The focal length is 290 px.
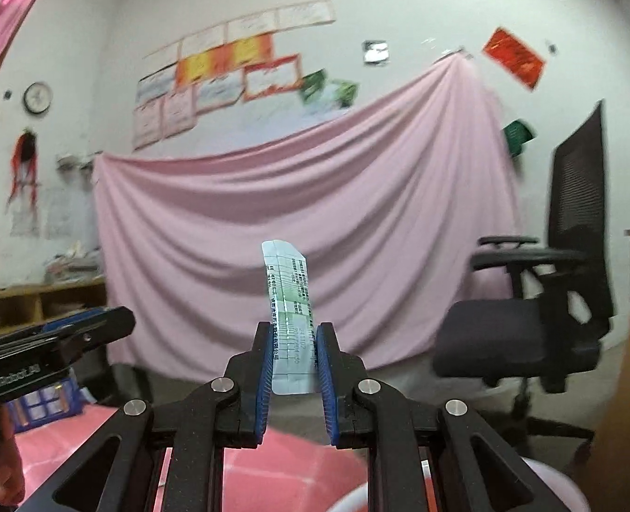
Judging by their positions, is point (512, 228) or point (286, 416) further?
point (286, 416)

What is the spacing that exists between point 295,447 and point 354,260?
2.489 ft

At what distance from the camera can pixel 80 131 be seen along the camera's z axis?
3.855ft

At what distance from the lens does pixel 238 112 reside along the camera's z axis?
1.123 metres

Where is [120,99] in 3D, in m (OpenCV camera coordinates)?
(-1.123, -0.935, 1.223)

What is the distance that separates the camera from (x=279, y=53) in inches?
42.87

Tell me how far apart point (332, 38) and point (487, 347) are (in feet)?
4.401

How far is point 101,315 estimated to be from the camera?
0.126 m

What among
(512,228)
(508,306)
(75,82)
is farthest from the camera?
(75,82)

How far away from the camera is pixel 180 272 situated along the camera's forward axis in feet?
3.578

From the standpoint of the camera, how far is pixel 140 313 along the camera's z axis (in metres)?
1.086

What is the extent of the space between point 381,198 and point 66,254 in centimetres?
149.4

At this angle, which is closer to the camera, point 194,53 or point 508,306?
point 508,306

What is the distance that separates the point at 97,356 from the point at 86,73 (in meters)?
1.822

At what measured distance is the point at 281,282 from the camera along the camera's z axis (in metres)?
0.132

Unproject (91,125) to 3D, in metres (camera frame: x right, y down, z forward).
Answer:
(-1.383, -0.834, 1.259)

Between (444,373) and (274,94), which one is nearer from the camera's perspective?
(444,373)

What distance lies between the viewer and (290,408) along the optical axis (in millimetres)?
1134

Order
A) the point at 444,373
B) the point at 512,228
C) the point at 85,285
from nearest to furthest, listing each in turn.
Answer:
the point at 444,373
the point at 512,228
the point at 85,285

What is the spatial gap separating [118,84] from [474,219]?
203.8cm

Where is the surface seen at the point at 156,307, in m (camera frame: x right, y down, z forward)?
(-0.682, 0.227, 1.096)

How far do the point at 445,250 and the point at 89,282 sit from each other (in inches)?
56.36

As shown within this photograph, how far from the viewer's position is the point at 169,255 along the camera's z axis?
1.092m
